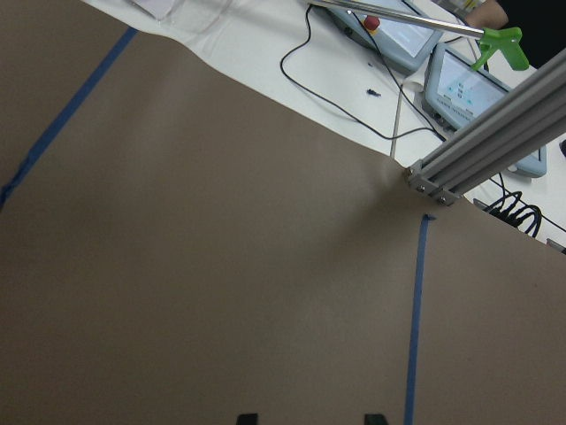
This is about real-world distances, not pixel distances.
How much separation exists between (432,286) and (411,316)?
51 millimetres

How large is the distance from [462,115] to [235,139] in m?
0.532

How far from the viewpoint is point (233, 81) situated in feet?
1.560

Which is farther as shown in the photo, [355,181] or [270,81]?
[270,81]

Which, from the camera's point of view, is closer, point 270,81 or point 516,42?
point 270,81

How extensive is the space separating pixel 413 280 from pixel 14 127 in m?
0.414

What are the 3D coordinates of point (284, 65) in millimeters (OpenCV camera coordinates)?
(1, -248, 683)

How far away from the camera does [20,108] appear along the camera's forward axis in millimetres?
358

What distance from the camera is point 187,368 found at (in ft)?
1.056

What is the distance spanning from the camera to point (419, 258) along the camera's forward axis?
0.473m

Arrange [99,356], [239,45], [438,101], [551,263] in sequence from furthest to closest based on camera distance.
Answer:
[438,101]
[239,45]
[551,263]
[99,356]

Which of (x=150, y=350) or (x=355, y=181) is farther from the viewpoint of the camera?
(x=355, y=181)

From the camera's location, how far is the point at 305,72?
0.697 m

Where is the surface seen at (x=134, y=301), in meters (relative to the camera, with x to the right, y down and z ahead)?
(-0.118, 0.069, 0.328)

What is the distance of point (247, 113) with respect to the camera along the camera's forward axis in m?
0.462

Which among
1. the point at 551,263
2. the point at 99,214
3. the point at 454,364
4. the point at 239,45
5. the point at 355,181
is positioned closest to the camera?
the point at 99,214

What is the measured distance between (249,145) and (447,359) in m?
0.306

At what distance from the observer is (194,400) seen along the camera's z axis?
314 millimetres

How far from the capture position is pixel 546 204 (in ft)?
2.668

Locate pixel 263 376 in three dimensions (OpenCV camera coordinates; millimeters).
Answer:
(-16, 135, 343)

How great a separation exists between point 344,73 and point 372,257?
16.46 inches

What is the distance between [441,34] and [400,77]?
180mm

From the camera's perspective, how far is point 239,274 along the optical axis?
0.374 meters
